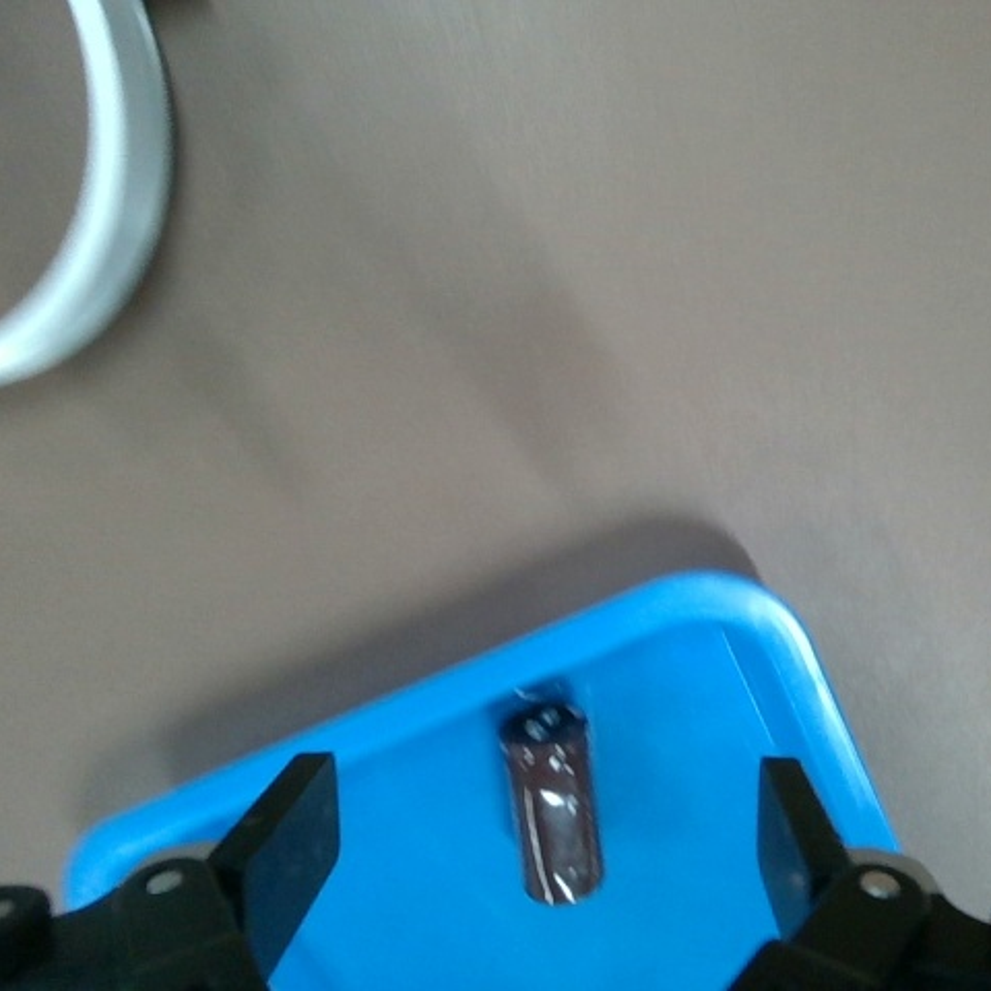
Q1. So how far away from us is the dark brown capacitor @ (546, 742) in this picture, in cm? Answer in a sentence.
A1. I'd say 25.4 centimeters.

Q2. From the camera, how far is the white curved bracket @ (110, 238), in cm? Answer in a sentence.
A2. The white curved bracket @ (110, 238) sits about 22.0 centimeters away.

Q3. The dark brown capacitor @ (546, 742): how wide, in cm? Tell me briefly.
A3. 2.6 centimeters, roughly.

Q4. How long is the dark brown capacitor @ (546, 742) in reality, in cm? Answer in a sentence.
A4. It's 6.7 centimeters long.

